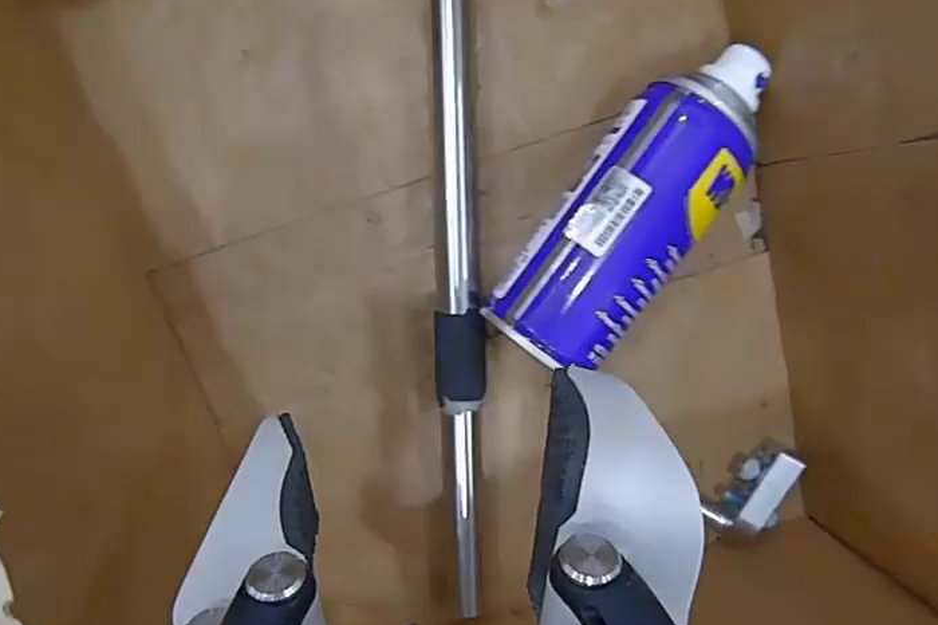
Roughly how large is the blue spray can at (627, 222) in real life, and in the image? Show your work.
Physical size ≈ 12.3 cm
Endpoints: (533, 355), (752, 48)
Size in the image = sqrt((752 - 533)^2 + (355 - 48)^2) = 377 px
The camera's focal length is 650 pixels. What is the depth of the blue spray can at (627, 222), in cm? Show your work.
Distance from the camera = focal length * physical size / size in the image = 650 * 12.3 / 377 = 21.2 cm
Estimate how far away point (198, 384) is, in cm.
24.1
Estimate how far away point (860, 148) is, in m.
0.175
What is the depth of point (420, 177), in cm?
22.9
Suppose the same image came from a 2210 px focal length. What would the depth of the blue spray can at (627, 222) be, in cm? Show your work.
Distance from the camera = focal length * physical size / size in the image = 2210 * 12.3 / 377 = 72.1 cm
